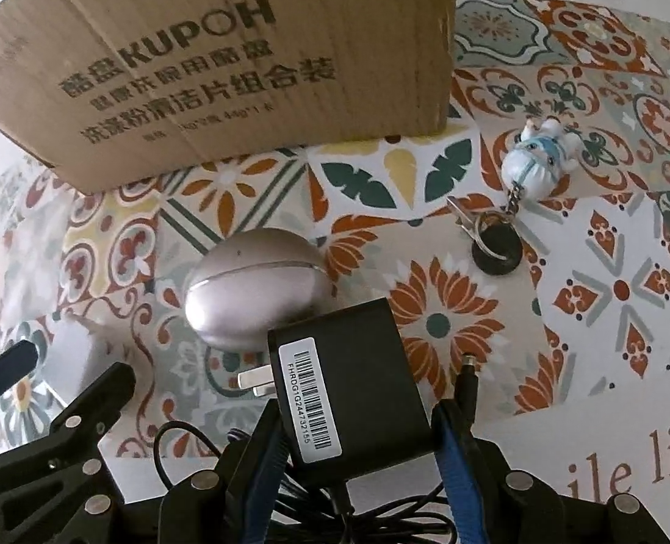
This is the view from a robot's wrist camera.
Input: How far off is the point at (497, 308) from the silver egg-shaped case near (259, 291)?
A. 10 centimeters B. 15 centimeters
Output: A
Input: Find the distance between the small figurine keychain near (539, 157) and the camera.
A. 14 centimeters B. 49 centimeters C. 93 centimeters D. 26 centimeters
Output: A
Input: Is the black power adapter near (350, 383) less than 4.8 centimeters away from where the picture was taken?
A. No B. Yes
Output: A
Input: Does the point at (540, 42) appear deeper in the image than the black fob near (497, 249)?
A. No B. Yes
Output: B
